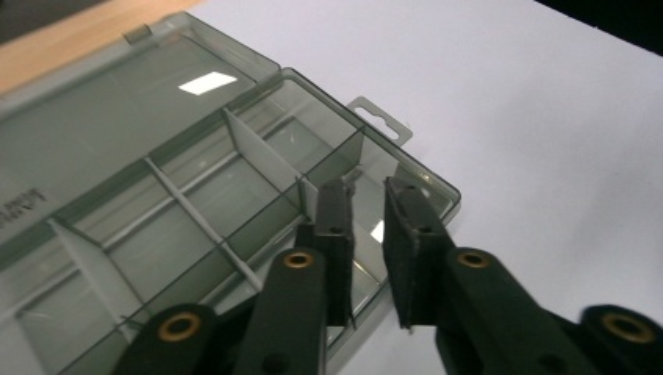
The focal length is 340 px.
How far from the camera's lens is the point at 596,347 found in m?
0.056

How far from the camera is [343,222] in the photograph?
0.083m

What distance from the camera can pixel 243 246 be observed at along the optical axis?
167mm

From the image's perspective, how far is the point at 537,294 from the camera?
18.4 centimetres

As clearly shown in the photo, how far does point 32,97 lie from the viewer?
232 mm

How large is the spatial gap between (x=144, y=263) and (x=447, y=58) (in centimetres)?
26.4

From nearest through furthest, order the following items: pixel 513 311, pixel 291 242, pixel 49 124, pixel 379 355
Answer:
1. pixel 513 311
2. pixel 379 355
3. pixel 291 242
4. pixel 49 124

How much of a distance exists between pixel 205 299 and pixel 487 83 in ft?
0.820

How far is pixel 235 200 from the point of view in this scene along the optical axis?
0.204 metres

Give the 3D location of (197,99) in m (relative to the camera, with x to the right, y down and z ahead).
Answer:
(-0.094, -0.062, 0.238)

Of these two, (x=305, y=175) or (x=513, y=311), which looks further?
(x=305, y=175)

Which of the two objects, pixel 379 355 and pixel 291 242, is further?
pixel 291 242

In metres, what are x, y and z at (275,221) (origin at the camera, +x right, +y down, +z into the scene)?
(-0.029, 0.017, 0.178)

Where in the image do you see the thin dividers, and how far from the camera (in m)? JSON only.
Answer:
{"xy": [258, 157], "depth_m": 0.196}

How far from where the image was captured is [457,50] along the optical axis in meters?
0.282

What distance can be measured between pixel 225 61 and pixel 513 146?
8.46 inches

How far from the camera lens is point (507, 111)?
251 millimetres

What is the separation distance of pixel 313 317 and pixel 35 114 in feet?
0.874
